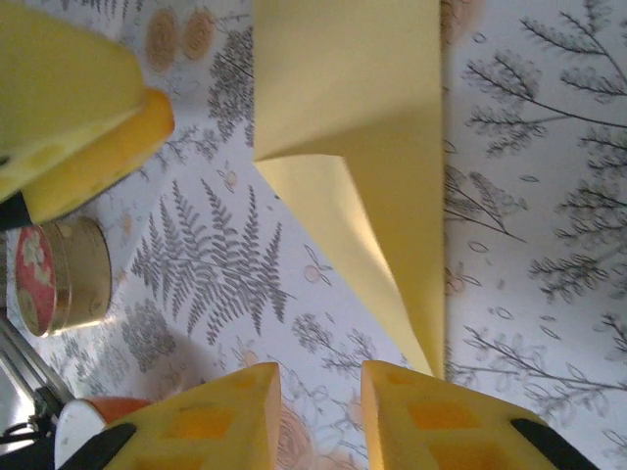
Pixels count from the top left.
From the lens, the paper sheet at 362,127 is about 158 mm away.
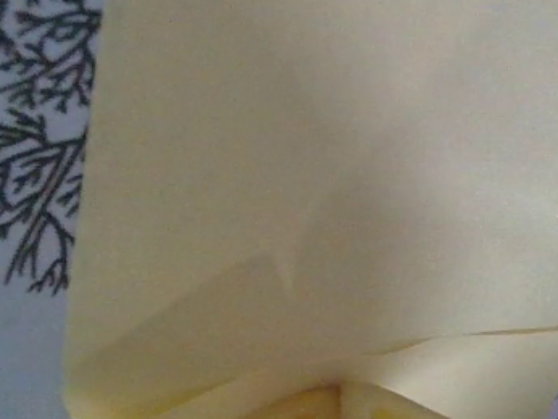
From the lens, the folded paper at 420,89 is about 72 mm away.
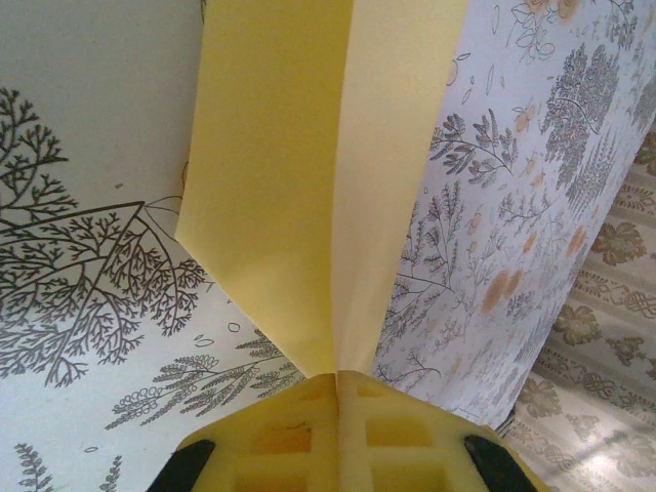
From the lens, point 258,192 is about 90 mm away.
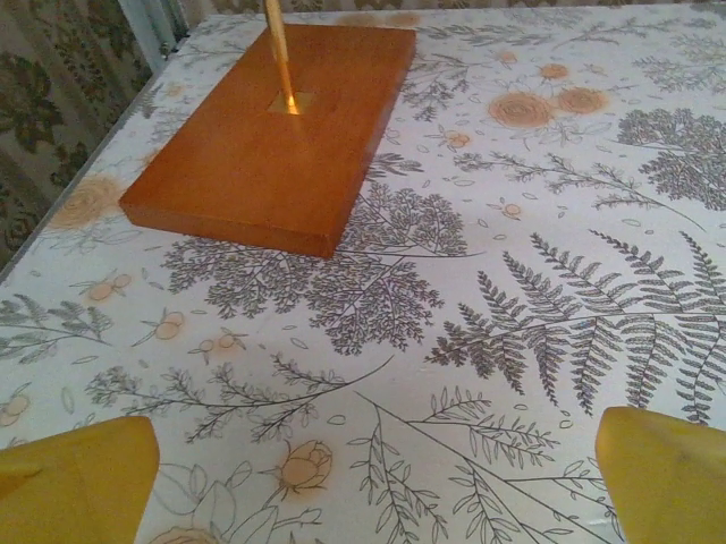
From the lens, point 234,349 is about 197 mm away.
